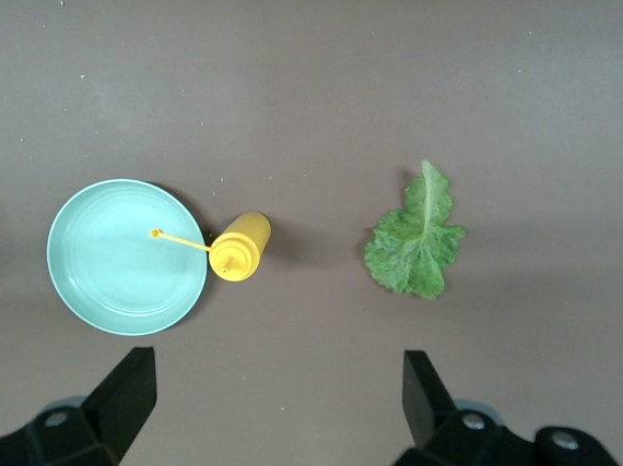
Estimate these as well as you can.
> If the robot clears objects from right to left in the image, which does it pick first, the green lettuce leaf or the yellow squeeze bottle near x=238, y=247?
The green lettuce leaf.
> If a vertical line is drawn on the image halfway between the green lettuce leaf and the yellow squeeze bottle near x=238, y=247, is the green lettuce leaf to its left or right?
Right.
